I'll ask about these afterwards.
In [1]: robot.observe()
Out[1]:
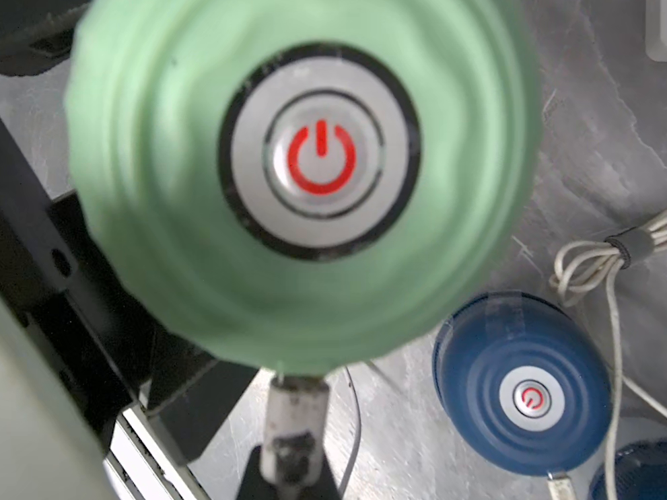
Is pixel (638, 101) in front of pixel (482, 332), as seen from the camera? no
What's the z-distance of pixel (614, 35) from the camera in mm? 352 mm
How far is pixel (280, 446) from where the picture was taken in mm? 77 mm
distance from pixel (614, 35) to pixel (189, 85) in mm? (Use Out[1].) 391 mm
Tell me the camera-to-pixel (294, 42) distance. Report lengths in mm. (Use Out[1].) 59 mm
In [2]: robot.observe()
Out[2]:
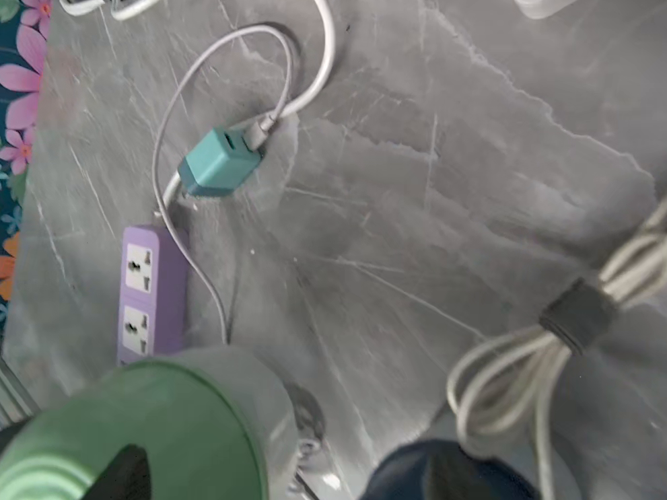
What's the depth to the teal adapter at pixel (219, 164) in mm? 295 mm
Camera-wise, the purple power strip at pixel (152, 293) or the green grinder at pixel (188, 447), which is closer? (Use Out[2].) the green grinder
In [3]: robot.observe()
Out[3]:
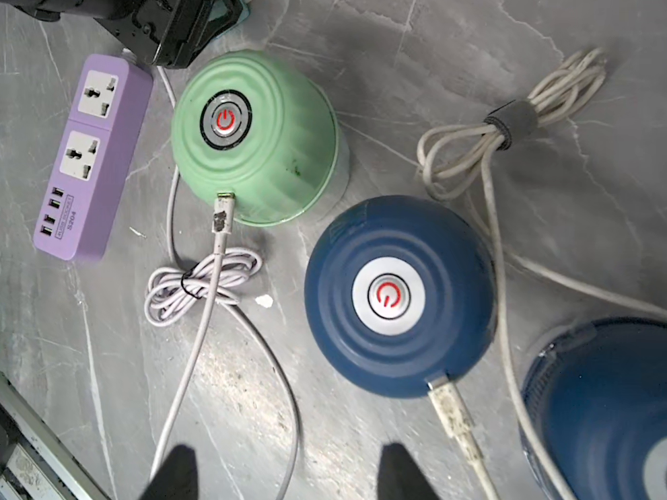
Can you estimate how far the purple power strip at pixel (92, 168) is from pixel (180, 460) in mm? 311 mm
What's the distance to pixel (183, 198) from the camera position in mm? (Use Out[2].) 368 mm
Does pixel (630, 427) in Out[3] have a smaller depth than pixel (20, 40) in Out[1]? no
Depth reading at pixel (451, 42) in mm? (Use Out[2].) 252 mm
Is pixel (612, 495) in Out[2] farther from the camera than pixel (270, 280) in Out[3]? no
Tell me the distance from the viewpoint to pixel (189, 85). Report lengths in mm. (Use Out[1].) 57 mm
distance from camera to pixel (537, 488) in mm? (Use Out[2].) 194 mm
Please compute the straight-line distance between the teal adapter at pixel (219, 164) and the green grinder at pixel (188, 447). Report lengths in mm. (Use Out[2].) 184 mm
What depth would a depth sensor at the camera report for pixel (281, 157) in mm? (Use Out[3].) 217 mm
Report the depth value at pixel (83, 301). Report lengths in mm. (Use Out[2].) 458 mm
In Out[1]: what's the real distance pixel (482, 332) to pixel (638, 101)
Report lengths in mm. 216 mm
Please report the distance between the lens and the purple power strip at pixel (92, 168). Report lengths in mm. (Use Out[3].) 339 mm
